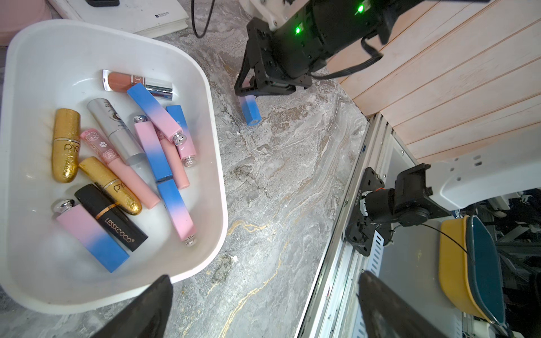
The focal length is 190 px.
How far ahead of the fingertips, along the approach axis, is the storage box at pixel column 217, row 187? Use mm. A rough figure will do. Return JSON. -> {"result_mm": 126}
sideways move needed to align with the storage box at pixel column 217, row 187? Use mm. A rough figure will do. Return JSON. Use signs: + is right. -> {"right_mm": -55}
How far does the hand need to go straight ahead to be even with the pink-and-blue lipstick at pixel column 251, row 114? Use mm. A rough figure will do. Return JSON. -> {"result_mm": 258}
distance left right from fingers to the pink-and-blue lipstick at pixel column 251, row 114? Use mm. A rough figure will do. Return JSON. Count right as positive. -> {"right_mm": -23}
